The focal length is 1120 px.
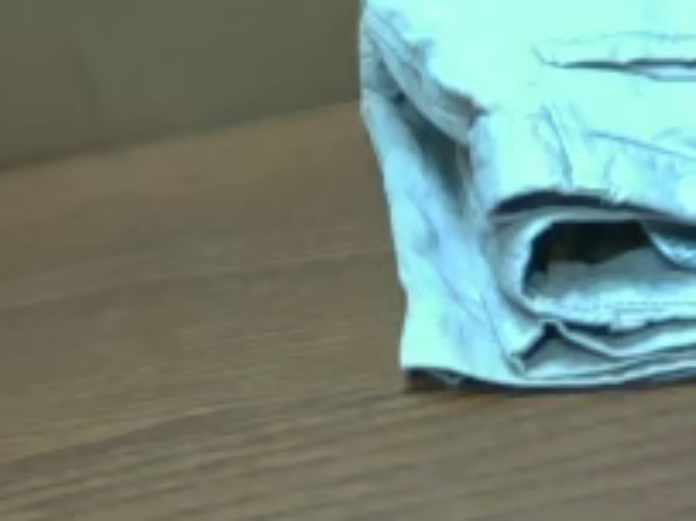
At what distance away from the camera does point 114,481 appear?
39.3 cm

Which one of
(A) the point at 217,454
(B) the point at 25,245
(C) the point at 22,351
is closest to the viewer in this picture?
(A) the point at 217,454

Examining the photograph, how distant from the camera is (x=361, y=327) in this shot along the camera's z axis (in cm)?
44.8

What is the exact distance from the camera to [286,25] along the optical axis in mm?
615

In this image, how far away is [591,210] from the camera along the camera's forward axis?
395mm

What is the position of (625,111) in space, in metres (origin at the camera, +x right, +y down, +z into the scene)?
(0.103, -0.057, 0.438)

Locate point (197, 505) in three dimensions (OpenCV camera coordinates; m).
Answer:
(-0.051, 0.082, 0.377)

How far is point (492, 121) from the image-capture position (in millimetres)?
418

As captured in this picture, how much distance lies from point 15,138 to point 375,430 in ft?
1.105

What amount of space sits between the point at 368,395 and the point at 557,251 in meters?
0.084

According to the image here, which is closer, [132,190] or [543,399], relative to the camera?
[543,399]

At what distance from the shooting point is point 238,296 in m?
0.481

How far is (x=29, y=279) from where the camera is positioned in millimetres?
521

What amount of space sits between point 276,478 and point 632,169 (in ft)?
0.534

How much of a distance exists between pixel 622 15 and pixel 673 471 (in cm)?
21.5

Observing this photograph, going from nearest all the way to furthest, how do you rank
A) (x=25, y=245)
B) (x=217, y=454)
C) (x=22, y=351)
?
1. (x=217, y=454)
2. (x=22, y=351)
3. (x=25, y=245)

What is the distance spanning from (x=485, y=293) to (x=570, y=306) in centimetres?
3.4

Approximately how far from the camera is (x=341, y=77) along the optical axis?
635mm

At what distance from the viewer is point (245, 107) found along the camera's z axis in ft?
2.094

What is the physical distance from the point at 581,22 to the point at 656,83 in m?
0.047

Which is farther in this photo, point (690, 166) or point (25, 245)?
point (25, 245)

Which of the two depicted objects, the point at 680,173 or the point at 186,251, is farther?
the point at 186,251

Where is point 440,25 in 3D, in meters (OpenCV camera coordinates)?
(0.038, -0.100, 0.476)
